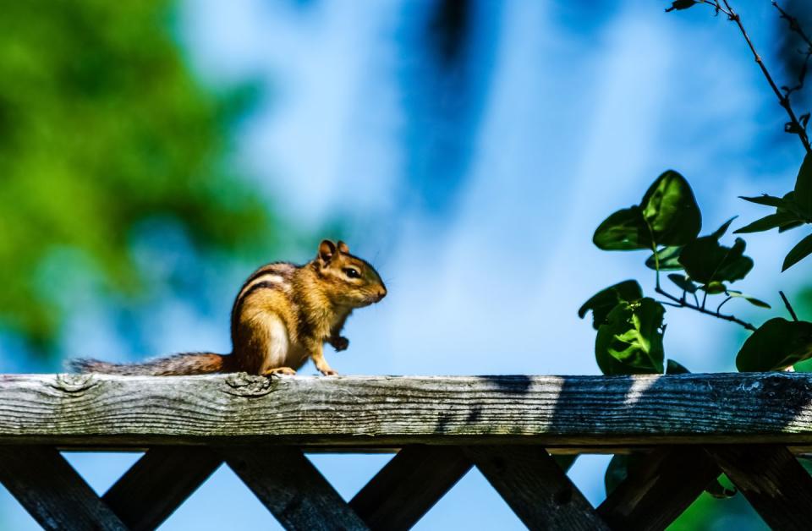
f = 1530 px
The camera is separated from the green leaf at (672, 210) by 81.0 centimetres.
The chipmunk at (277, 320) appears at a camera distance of 93.5 centimetres.
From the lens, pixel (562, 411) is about 70.7 centimetres away.
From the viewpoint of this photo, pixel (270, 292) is 95.6 centimetres away.
